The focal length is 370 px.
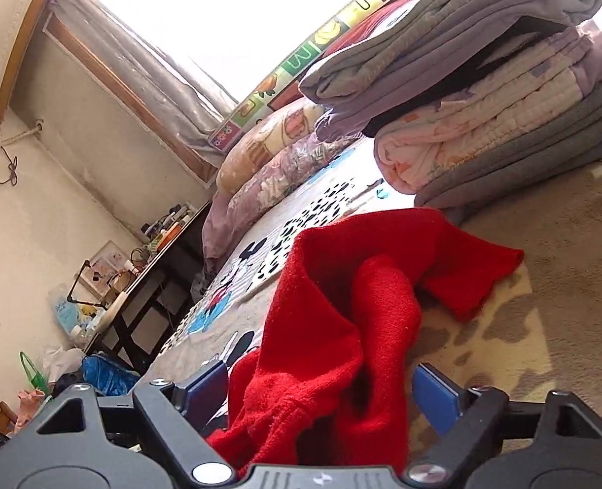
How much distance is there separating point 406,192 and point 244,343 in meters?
0.312

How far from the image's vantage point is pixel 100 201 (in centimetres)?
221.9

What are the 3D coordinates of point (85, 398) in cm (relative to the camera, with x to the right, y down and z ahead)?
(-5.4, 3.6, 7.3)

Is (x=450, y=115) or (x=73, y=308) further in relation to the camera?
(x=73, y=308)

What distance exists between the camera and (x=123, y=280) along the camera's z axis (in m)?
1.855

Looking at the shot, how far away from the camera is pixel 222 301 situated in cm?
82.4

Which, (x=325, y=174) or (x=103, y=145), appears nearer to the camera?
(x=325, y=174)

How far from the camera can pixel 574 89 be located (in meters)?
0.197

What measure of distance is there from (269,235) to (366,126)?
0.680 metres

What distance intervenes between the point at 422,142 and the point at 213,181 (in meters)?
1.738

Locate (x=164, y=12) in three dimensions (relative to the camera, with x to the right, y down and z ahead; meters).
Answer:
(-0.669, -1.143, 1.438)

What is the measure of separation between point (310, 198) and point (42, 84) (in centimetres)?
219.1

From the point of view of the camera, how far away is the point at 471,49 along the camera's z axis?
0.222m

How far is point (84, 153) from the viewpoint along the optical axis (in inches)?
80.23

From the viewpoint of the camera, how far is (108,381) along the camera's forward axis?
1.249m

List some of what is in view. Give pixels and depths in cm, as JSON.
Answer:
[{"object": "cluttered desk", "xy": [137, 283], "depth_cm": 143.7}]

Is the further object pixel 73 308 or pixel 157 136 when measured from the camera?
pixel 157 136

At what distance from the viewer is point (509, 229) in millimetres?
248
